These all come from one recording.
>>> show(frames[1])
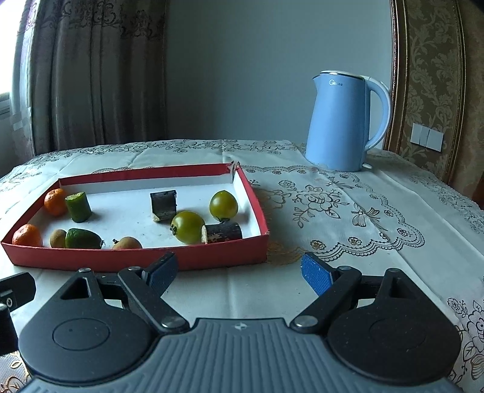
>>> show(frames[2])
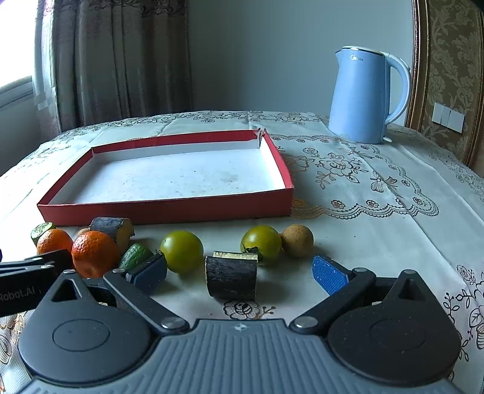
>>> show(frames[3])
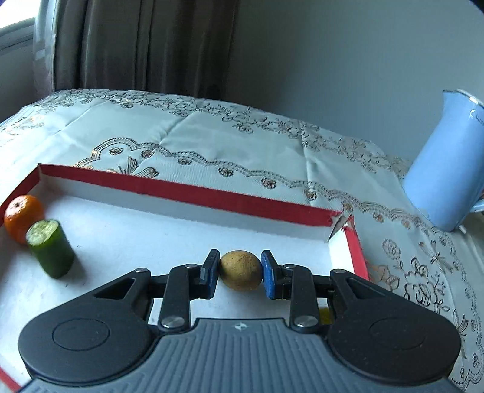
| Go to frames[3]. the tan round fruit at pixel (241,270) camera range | 122 mm |
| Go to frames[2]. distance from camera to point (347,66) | 418 mm |
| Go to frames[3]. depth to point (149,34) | 603 mm |
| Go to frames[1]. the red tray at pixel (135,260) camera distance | 180 mm |
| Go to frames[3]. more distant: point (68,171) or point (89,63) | point (89,63) |
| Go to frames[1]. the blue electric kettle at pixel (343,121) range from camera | 444 mm |
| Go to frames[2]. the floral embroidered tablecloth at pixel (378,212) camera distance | 248 mm |
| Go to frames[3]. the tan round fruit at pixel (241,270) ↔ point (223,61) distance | 1177 mm |
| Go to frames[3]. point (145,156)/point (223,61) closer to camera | point (145,156) |
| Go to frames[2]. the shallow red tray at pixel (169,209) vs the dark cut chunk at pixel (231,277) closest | the dark cut chunk |
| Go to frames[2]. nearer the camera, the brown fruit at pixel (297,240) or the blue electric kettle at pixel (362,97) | the brown fruit |
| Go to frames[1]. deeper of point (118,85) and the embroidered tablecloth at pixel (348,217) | point (118,85) |
